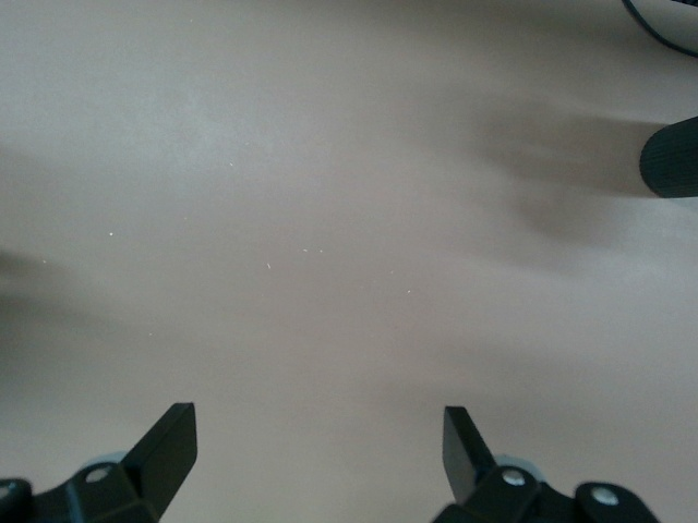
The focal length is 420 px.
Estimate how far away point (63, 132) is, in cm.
55.9
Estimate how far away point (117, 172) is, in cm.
56.3
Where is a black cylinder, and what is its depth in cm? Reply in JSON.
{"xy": [670, 153], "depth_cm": 48.5}
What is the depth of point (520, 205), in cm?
55.8
